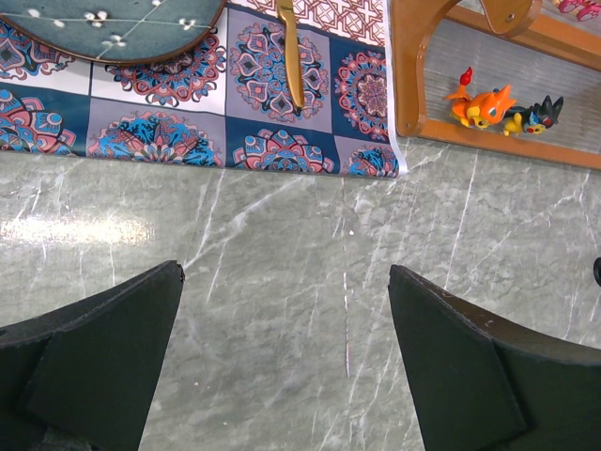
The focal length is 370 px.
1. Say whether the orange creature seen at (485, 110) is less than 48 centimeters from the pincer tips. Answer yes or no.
Yes.
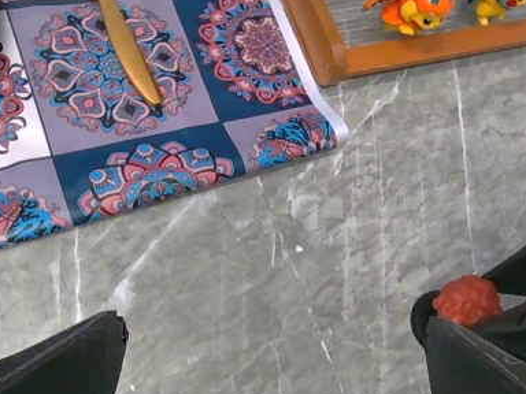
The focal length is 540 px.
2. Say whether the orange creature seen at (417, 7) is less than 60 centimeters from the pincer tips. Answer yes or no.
Yes.
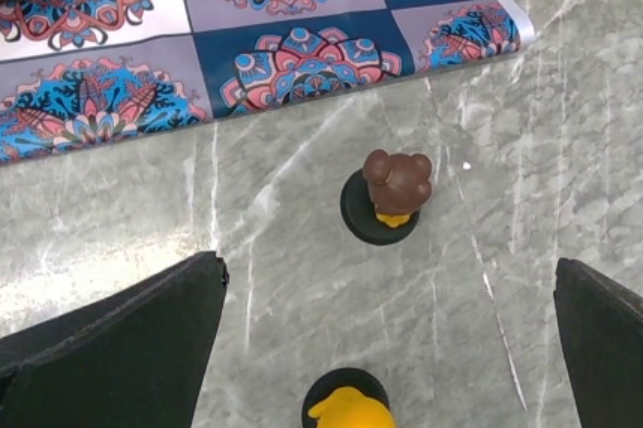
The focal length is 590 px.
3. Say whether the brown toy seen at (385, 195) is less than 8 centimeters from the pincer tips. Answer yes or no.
No.
